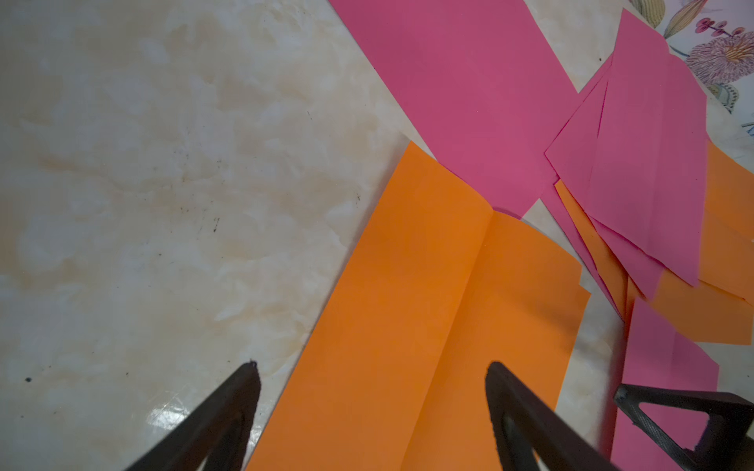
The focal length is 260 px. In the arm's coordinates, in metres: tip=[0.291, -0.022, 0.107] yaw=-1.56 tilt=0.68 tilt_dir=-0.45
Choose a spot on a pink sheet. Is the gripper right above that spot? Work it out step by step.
Pink sheet: at (666, 362)
Spot straight below the gripper: (327, 323)
Gap right in the image ≈ 0.403 m
Gap up in the image ≈ -0.071 m
Image right, in the arm's axes = (cos(yaw), sin(yaw)) = (cos(-1.56), sin(-1.56)) = (0.011, -1.000)
Image up, in the arm's axes = (-sin(yaw), cos(yaw)) = (1.000, 0.011)
Move = gap right × image right + gap up × image up = 0.403 × (0.011, -1.000) + (-0.071) × (1.000, 0.011) = (-0.067, -0.404) m
Goal = tip + move = (0.291, -0.022) + (-0.067, -0.404) = (0.224, -0.426) m
Distance to move = √((-0.067)² + (-0.404)²) = 0.410 m
Lined up (within 0.02 m)? 0.410 ≥ 0.02, so no
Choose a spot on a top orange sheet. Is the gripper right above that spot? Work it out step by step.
Top orange sheet: at (459, 291)
Spot straight below the gripper: (327, 323)
Gap right in the image ≈ 0.108 m
Gap up in the image ≈ 0.017 m
Image right, in the arm's axes = (cos(yaw), sin(yaw)) = (cos(-1.56), sin(-1.56)) = (0.011, -1.000)
Image up, in the arm's axes = (-sin(yaw), cos(yaw)) = (1.000, 0.011)
Move = gap right × image right + gap up × image up = 0.108 × (0.011, -1.000) + 0.017 × (1.000, 0.011) = (0.018, -0.108) m
Goal = tip + move = (0.291, -0.022) + (0.018, -0.108) = (0.309, -0.130) m
Distance to move = √(0.018² + (-0.108)²) = 0.109 m
Lined up (within 0.02 m)? 0.109 ≥ 0.02, so no
